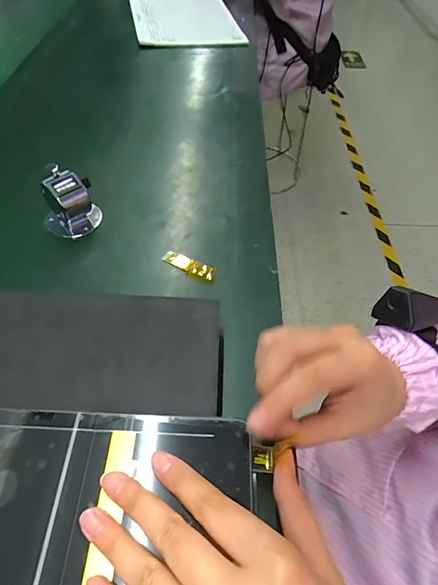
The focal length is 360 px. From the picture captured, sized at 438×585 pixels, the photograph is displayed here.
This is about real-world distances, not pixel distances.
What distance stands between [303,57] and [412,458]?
118.4 cm

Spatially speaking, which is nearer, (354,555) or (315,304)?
(354,555)

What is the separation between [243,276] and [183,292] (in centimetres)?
5.8

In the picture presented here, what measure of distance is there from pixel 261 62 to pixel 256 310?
3.410 feet

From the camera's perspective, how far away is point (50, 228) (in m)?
0.368

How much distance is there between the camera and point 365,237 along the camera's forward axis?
1515 mm

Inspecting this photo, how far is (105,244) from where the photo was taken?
0.371 m

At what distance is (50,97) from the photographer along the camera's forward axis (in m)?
0.546

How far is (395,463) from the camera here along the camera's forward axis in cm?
32.2

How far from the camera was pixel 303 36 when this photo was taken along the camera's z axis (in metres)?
1.052

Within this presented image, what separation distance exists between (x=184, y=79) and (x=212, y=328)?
568 millimetres

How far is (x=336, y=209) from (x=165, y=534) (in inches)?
61.72

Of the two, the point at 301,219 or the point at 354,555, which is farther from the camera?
the point at 301,219

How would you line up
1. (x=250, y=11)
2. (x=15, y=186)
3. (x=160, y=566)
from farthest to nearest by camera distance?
(x=250, y=11)
(x=15, y=186)
(x=160, y=566)

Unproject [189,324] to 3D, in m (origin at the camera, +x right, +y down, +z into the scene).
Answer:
(-0.022, 0.024, 0.273)

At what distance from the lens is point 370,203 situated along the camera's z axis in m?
1.671

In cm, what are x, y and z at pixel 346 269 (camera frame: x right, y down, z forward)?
(47.6, -8.4, 136.6)

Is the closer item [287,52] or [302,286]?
[287,52]

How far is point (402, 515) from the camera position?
0.957 feet

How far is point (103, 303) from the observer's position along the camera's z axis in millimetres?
281

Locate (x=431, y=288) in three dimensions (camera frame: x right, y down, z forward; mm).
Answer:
(816, -16, 1399)

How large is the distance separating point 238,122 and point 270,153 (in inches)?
52.13

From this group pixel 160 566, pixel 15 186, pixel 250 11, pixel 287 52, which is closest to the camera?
pixel 160 566
